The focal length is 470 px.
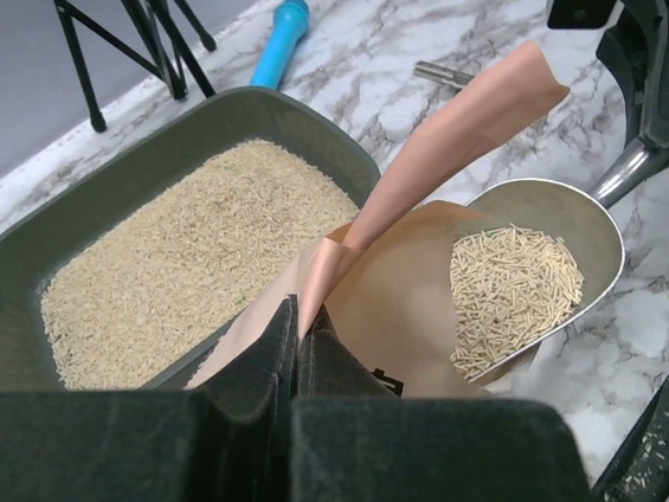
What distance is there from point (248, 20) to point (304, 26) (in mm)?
130

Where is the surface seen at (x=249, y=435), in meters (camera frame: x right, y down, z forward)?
(-0.009, 0.019, 0.046)

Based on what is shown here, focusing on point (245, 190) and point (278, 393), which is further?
point (245, 190)

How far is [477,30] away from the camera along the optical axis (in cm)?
58.3

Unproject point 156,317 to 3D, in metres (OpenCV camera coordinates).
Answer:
(-0.162, 0.061, 0.418)

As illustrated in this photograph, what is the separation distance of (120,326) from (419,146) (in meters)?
0.391

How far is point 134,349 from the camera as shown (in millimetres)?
404

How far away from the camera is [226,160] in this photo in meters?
0.522

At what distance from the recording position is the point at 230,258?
0.438 m

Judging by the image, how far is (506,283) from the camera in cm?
24.0

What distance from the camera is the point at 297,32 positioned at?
2.027 ft

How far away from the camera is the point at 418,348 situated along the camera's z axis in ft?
0.524

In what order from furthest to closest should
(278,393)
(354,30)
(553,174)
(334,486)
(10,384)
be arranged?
1. (354,30)
2. (553,174)
3. (10,384)
4. (278,393)
5. (334,486)

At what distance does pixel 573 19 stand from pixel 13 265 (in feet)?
1.743

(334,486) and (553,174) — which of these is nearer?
(334,486)

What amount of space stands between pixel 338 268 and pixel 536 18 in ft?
1.953

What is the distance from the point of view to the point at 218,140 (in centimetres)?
52.6

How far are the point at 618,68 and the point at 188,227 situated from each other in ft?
1.248

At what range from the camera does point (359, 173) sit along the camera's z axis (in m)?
0.424

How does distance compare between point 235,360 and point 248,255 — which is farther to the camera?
point 248,255

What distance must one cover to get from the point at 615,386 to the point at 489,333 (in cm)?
16.8

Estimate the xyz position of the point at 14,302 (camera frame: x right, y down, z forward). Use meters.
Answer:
(-0.307, 0.049, 0.435)

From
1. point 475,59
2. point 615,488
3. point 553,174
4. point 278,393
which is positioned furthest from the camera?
point 475,59
